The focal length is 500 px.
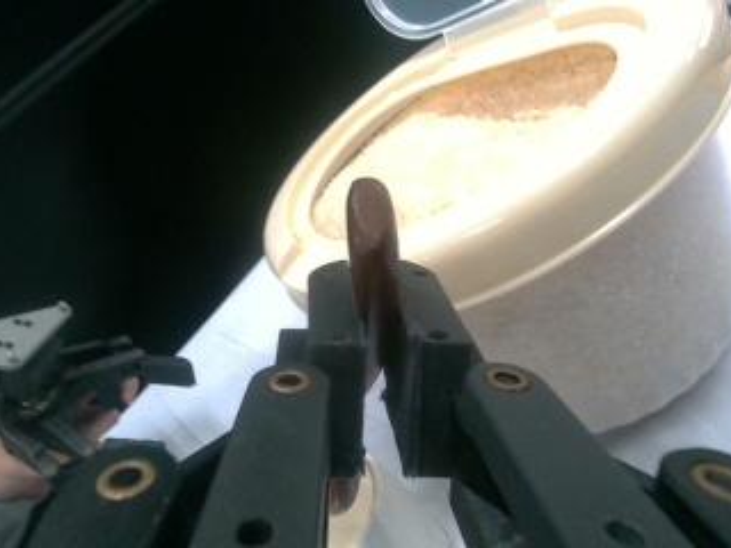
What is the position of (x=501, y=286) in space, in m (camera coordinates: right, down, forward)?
(0.040, 0.004, 0.152)

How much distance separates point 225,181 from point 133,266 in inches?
12.32

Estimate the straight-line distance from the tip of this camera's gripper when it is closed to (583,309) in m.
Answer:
0.097

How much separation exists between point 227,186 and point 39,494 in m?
0.995

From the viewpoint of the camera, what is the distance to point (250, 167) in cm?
129.5

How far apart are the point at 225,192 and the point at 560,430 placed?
1.281m

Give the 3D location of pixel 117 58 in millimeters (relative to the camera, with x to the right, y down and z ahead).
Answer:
(-556, -485, 1063)

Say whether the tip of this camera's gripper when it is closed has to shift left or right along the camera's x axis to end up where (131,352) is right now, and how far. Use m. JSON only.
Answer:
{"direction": "left", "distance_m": 0.188}

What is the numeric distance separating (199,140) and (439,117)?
106.2cm

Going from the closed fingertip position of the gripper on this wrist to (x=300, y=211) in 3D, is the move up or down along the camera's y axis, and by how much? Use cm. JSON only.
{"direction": "up", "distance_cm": 3.7}

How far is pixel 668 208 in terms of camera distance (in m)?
0.167

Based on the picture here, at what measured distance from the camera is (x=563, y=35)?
0.212 meters

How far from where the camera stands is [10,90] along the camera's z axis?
3.115 feet

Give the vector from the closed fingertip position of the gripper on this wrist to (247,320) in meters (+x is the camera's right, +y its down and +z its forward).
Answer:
(-0.127, 0.044, 0.417)

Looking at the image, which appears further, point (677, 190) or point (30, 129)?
point (30, 129)

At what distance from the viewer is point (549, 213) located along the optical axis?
0.144m

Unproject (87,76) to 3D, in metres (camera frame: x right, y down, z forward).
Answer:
(-0.607, -0.433, 1.032)

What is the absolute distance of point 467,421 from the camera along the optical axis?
7.3 centimetres

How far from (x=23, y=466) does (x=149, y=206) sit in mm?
912

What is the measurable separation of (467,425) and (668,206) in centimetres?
13.2

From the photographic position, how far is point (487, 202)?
5.92 inches

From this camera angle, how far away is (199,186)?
1.217 metres

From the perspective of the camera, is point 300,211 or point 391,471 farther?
point 391,471

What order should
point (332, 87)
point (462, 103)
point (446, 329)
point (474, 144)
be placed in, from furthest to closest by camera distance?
1. point (332, 87)
2. point (462, 103)
3. point (474, 144)
4. point (446, 329)

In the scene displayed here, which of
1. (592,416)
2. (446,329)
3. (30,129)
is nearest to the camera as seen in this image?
(446,329)

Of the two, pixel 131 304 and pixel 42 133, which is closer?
pixel 42 133

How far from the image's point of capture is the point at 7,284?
98.8cm
